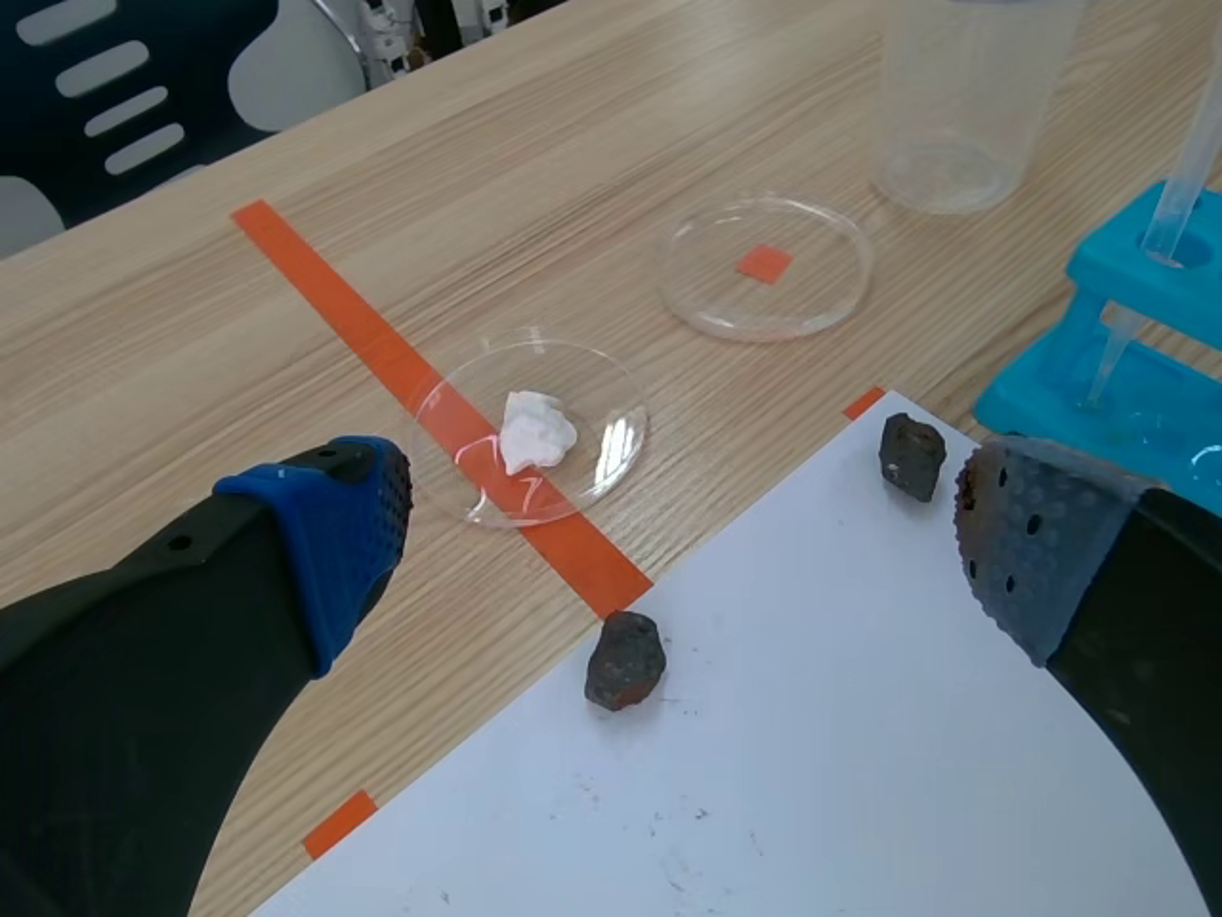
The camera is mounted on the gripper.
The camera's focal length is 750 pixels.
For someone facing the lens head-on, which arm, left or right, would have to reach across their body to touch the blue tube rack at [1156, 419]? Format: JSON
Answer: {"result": "right"}
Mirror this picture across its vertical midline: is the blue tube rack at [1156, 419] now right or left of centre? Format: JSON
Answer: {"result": "left"}
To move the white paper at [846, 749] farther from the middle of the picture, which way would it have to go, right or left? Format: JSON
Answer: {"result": "right"}
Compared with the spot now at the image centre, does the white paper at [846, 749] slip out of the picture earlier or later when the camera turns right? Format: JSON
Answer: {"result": "later"}
